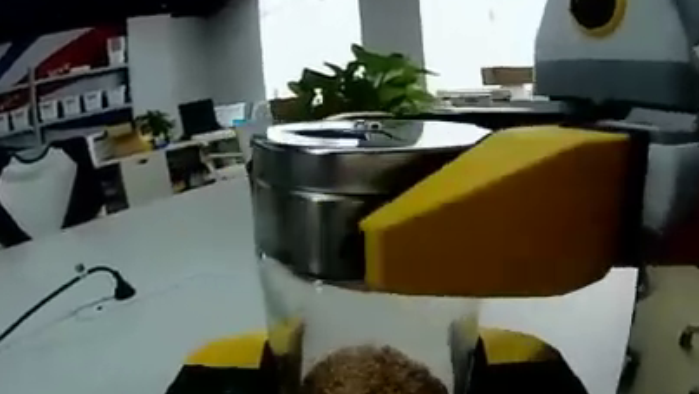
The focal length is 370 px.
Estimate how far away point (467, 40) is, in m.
2.391
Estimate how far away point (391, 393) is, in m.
0.072
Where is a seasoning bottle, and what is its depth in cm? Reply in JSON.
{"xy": [373, 365], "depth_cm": 7.0}
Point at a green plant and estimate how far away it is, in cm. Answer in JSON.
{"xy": [377, 80], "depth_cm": 88.9}
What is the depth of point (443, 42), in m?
2.530
